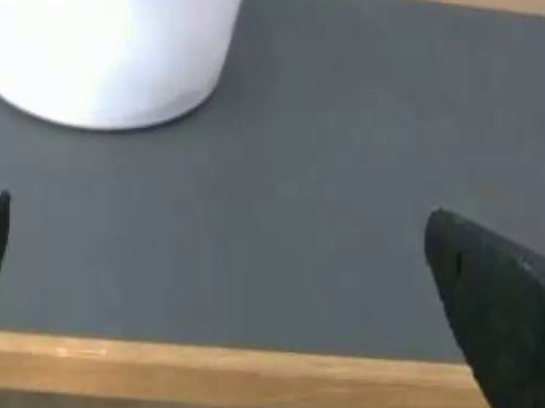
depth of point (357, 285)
30.2 cm
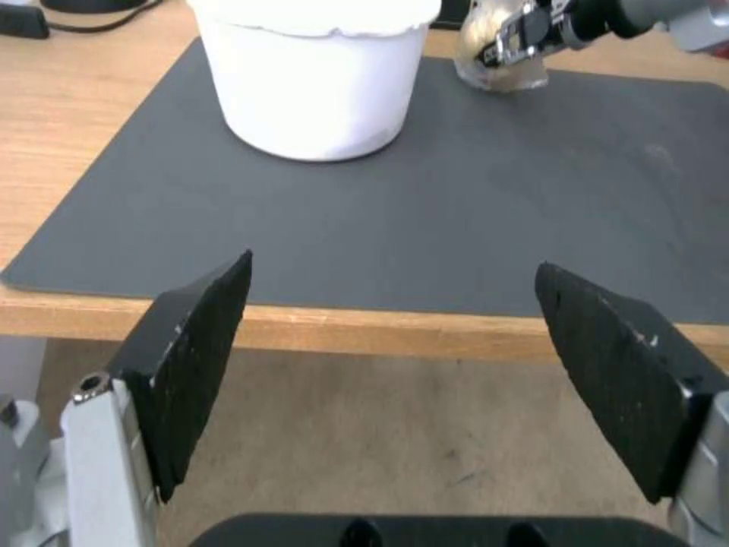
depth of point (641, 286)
26.2 cm
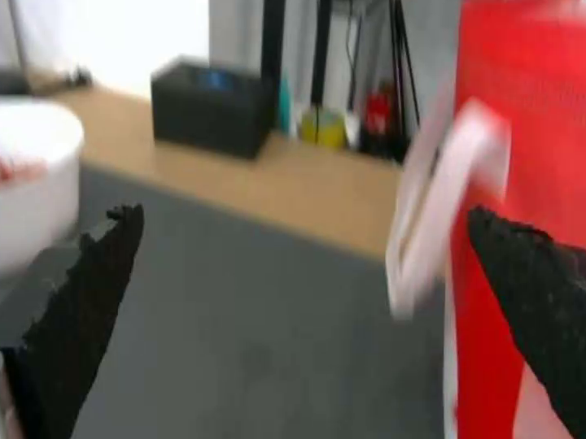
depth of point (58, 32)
93.5 cm
